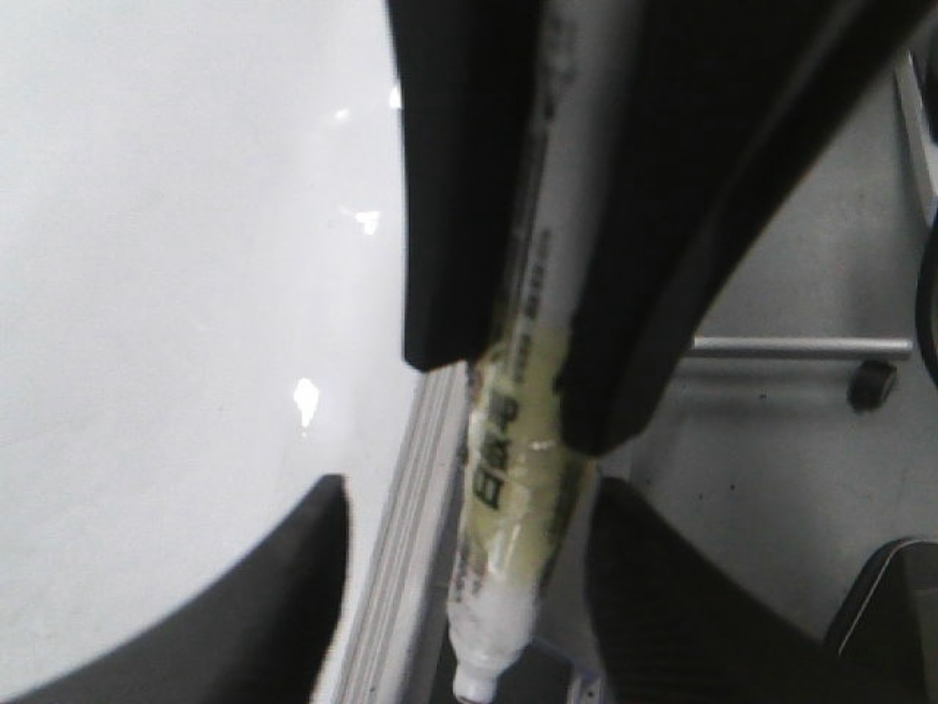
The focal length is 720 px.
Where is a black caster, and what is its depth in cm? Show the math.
Location: (874, 385)
Endpoints: (857, 411), (882, 361)
Size in pixels = √((882 - 857)² + (411 - 361)²) = 56 px
Actual size ≈ 7.8 cm
Distance from the camera = focal length × actual size / size in pixels = 720 × 7.8 / 56 = 100.3 cm
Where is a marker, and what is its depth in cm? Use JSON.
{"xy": [506, 500], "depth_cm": 10.0}
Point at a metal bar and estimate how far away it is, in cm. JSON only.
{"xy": [776, 349], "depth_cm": 106.3}
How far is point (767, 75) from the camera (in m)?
0.070
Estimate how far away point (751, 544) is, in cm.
94.7
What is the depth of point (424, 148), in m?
0.086
